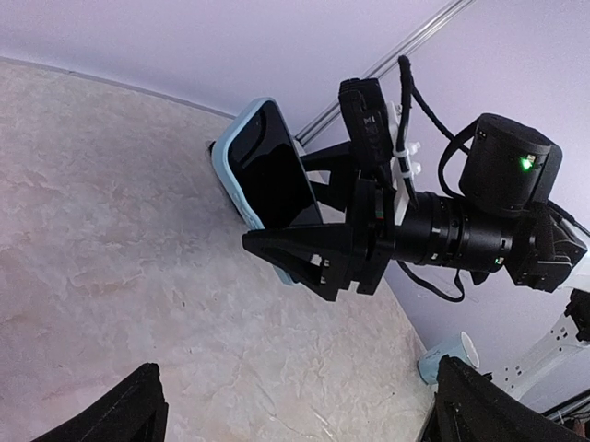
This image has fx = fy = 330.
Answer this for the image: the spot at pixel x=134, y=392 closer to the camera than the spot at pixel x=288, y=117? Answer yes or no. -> yes
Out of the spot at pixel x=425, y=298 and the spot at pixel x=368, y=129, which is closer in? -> spot at pixel x=368, y=129
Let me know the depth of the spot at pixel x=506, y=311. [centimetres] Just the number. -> 63.9
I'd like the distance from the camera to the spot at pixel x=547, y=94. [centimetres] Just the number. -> 57.1
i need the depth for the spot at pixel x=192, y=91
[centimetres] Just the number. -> 58.1
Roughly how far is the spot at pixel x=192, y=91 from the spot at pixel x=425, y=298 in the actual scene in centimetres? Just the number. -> 71.1
